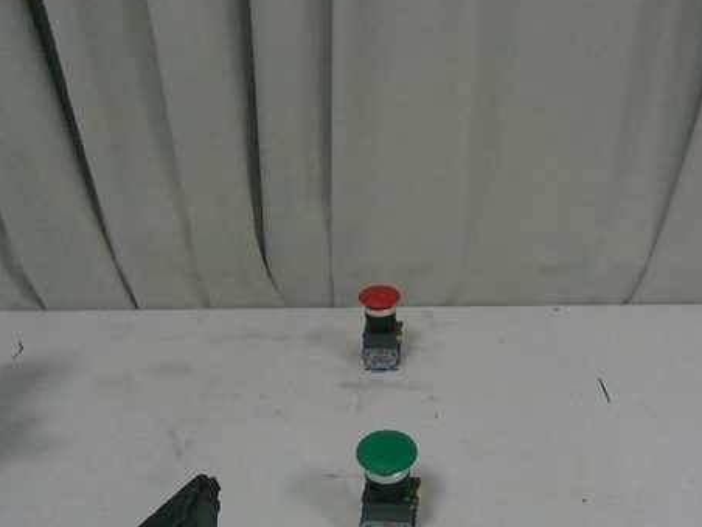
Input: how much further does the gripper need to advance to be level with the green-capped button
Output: Approximately 22.4 centimetres.
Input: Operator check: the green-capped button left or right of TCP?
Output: My answer: left.
